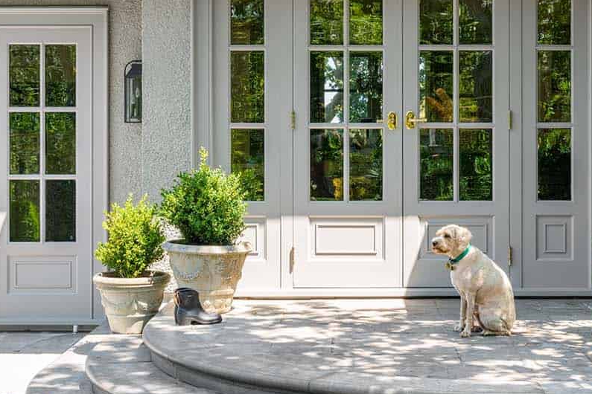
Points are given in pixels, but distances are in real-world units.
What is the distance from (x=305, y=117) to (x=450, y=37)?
1.29 meters

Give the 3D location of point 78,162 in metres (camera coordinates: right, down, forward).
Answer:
(-1.87, -0.30, 8.82)

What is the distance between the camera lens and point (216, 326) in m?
6.69

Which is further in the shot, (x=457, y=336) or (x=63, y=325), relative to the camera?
(x=63, y=325)

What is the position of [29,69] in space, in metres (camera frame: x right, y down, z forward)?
(-2.30, -1.11, 8.88)

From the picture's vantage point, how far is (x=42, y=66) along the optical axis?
8861 mm

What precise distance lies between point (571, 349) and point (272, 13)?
3529mm

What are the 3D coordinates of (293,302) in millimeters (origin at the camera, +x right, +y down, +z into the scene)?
(-20, 807, 7700)

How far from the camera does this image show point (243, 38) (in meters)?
7.86

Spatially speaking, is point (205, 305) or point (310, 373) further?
point (205, 305)

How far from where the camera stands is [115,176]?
8792 mm

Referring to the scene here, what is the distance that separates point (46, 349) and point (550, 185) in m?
4.16

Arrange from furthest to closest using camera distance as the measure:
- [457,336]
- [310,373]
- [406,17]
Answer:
[406,17] → [457,336] → [310,373]

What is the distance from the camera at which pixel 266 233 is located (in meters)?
7.84

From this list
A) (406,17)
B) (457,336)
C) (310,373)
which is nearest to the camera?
(310,373)

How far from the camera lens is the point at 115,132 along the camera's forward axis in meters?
8.79

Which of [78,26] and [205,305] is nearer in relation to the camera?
[205,305]

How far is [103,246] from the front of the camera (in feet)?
23.8

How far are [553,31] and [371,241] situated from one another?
7.12 ft

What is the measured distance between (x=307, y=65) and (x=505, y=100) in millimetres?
1563

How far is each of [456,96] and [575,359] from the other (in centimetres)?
281

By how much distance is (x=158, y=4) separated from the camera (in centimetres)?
780

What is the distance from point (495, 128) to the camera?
7788 mm
